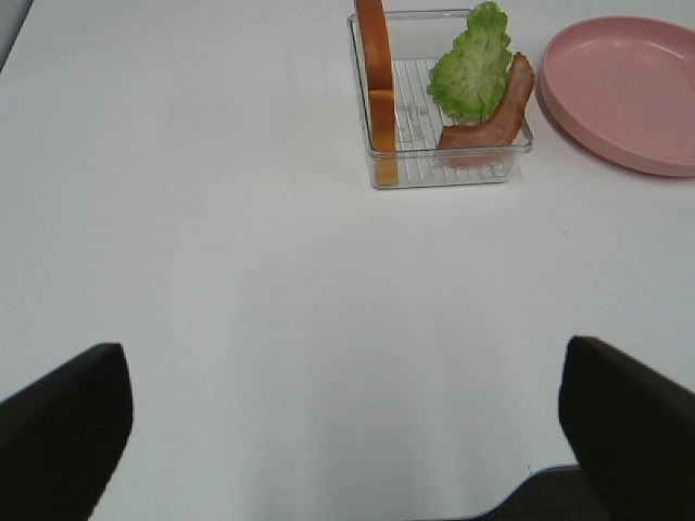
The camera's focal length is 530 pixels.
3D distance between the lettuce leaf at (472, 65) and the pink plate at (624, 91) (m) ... 0.156
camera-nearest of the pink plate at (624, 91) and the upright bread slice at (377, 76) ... upright bread slice
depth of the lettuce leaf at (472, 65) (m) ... 0.524
